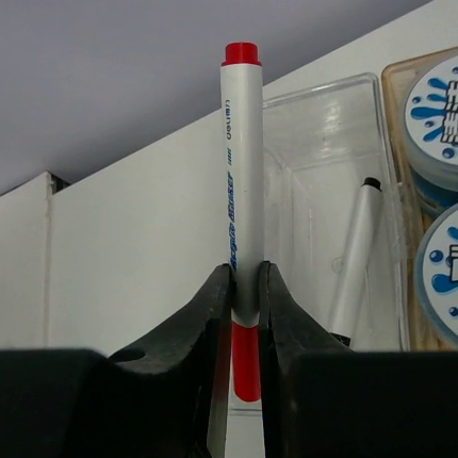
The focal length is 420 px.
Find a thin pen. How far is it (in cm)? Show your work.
Location: (352, 263)
Endpoints: (343, 257), (368, 263)
Apparent span = √((368 - 343)² + (263 - 257)²) = 26 px
Real span ≈ 1.4 cm
Depth = focal length · real span / apparent span = 420 · 1.4 / 26 = 22.6 cm
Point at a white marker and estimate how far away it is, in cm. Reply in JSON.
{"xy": [241, 162], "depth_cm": 13.0}
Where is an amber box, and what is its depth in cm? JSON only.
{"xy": [399, 77], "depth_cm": 20.0}
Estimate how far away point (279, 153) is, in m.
0.281
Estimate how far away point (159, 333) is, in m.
0.087
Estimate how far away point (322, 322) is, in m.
0.236
